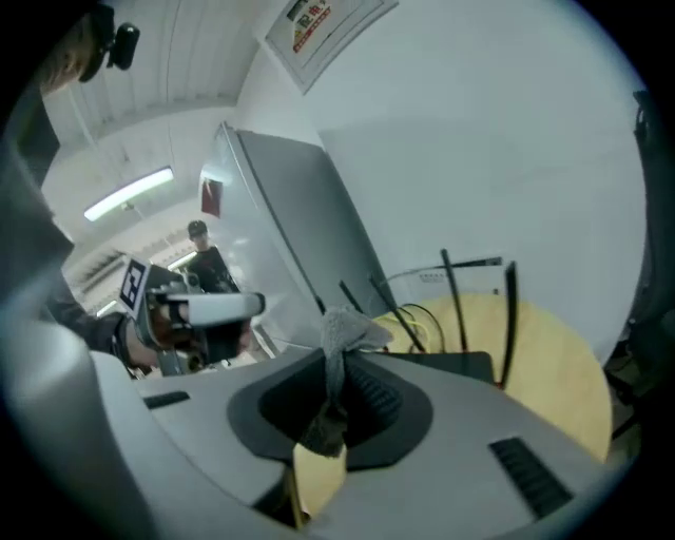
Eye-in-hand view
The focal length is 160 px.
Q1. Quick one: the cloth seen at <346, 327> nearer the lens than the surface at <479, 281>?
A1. Yes.

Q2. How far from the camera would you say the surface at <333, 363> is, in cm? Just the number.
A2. 9.7

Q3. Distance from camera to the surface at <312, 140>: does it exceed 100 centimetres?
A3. No.

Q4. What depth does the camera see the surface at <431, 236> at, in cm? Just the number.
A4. 45.0

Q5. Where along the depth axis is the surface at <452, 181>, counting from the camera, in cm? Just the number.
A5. 33.0

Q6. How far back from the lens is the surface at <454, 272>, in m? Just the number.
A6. 0.424

